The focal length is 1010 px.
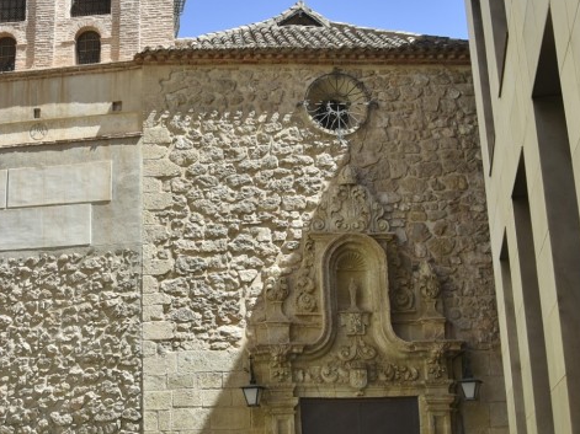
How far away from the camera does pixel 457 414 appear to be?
16.6 metres

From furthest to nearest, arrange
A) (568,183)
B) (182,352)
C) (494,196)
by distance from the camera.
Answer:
(182,352) → (494,196) → (568,183)

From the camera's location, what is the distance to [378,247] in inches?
673

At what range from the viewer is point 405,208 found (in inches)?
695

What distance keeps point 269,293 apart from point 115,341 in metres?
2.68

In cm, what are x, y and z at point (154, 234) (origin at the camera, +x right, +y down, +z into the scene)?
(-233, 30, 1730)

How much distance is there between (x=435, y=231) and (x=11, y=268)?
288 inches

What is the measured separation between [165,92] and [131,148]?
1.23m

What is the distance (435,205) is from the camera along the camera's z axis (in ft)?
58.0

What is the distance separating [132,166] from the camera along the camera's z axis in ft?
58.1

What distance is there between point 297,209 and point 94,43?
535 centimetres

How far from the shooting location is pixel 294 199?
17591 millimetres

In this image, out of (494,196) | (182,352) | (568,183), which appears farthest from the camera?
(182,352)

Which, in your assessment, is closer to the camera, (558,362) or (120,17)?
(558,362)

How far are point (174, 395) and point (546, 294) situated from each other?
29.2 feet

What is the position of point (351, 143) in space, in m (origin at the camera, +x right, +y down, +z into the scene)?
(1.07, -1.30, 18.02)

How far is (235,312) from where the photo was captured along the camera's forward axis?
55.3ft

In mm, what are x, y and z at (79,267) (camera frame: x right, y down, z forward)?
(-3609, 867, 17161)

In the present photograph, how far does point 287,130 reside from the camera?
18038 millimetres

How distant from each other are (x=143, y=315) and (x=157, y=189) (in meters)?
2.26

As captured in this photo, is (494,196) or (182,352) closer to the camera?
(494,196)

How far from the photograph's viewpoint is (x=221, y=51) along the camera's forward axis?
1809cm
